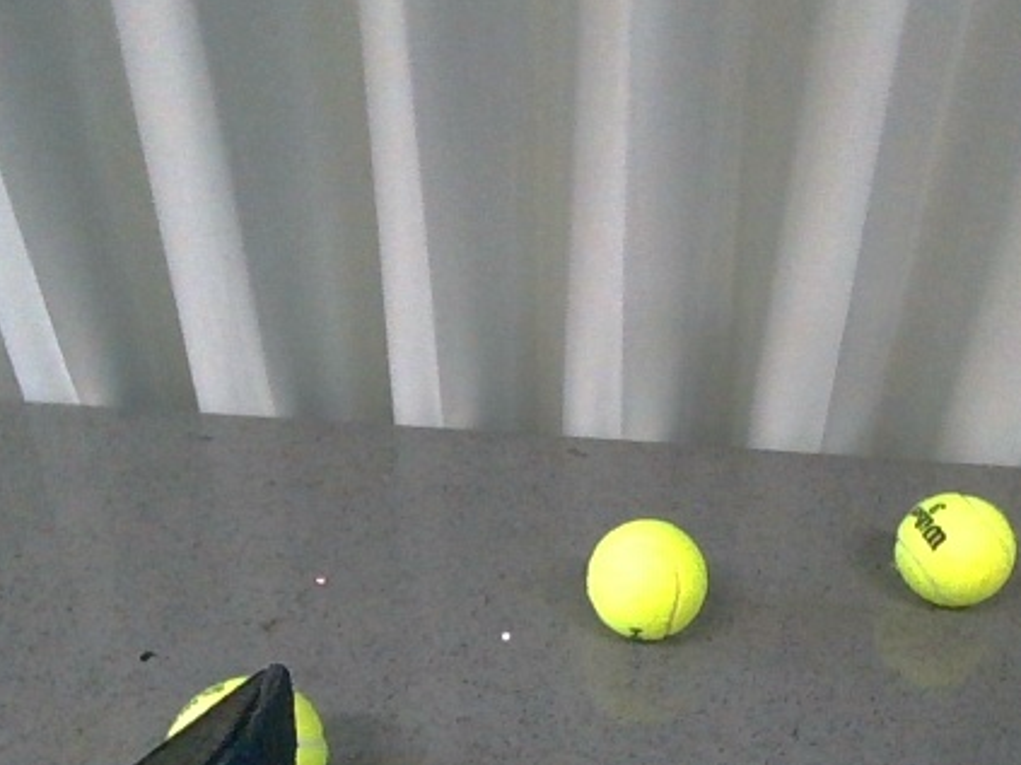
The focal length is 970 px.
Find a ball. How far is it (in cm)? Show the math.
Position in the image: (645, 565)
Edge pixels: (646, 520), (646, 640)
Apparent span = 640 - 520 = 120 px
Real span ≈ 6.7 cm
Depth = focal length * real span / apparent span = 970 * 6.7 / 120 = 54.2 cm
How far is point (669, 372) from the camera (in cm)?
74.3
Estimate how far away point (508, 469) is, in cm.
72.1
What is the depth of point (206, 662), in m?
0.518
